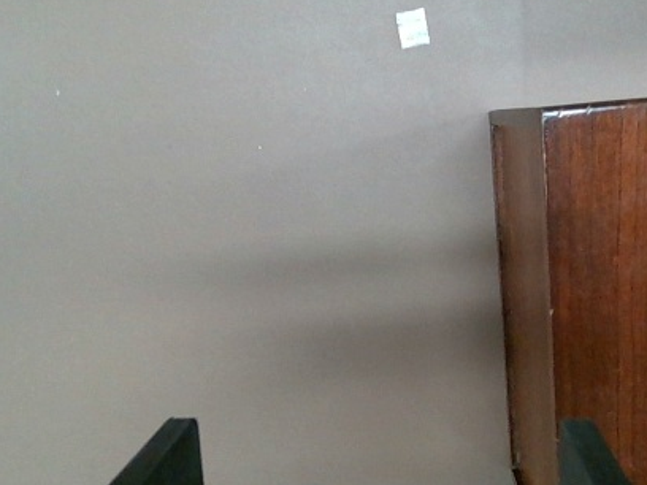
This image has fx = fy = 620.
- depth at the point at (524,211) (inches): 15.4
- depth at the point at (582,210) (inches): 12.5
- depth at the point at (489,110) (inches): 20.2
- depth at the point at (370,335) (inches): 22.1
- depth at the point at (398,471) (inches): 23.1
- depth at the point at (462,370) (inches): 22.0
